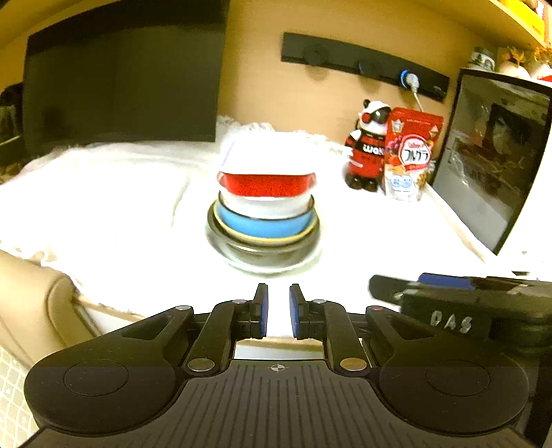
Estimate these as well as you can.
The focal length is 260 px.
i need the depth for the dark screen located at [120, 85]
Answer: About 0.511m
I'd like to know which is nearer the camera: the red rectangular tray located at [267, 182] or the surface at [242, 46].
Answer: The red rectangular tray located at [267, 182]
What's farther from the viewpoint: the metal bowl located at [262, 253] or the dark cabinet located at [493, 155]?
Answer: The dark cabinet
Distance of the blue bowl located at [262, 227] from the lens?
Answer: About 0.329m
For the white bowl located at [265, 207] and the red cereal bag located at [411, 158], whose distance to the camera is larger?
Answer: The red cereal bag
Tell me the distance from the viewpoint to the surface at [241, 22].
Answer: About 0.528m
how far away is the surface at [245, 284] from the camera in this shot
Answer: About 0.359m
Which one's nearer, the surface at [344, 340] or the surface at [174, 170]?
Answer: The surface at [344, 340]
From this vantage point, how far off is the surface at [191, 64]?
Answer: About 0.498m
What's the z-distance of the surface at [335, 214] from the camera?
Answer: About 0.539m
